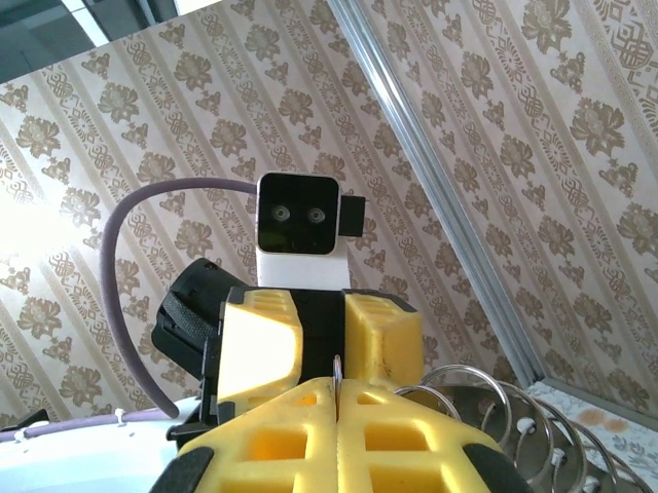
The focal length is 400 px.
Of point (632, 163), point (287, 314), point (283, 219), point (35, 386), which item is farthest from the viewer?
point (35, 386)

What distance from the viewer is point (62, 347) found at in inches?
26.61

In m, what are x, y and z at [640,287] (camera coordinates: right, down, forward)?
(0.401, 0.053, 0.516)

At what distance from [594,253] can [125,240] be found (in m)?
0.743

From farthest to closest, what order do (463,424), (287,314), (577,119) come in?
(577,119)
(287,314)
(463,424)

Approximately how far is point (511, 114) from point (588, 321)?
35.1 centimetres

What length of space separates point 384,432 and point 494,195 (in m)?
0.689

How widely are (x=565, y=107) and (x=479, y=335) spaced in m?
0.502

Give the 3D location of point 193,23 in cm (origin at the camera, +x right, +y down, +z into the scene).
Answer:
(-25.3, -40.8, 72.7)

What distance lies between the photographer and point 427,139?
31.03 inches

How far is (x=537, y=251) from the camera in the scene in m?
0.663

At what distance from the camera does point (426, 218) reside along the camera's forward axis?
2.687 feet

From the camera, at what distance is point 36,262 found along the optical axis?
669mm

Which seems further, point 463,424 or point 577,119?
point 577,119

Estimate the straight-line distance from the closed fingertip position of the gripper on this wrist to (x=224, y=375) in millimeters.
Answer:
56

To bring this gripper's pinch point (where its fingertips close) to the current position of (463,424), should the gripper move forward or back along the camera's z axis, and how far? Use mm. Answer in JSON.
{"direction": "back", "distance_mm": 24}

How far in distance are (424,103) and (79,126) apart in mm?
610

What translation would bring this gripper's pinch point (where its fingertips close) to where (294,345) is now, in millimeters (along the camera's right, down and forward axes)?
(-12, -6, 27)

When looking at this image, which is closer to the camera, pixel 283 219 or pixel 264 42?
pixel 283 219

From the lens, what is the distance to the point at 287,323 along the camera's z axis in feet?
0.412

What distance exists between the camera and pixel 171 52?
28.28 inches

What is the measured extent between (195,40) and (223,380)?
0.759 meters

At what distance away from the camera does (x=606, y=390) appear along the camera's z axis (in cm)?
67.8

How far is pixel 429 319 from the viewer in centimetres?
81.7

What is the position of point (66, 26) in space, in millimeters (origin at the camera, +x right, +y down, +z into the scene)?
(-1604, -1329, 2396)

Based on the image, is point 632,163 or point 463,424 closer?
point 463,424

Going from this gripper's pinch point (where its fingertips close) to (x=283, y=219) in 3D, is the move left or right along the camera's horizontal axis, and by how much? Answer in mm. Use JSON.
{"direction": "left", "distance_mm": 26}
